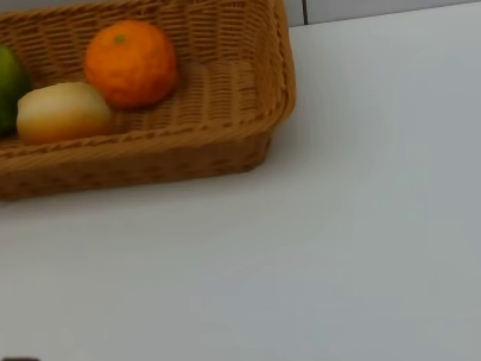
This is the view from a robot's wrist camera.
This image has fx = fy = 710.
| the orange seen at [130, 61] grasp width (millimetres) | 72 |
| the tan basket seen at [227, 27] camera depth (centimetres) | 63 |
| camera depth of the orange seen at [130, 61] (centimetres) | 56 |
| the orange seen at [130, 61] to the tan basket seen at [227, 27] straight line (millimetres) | 105 |
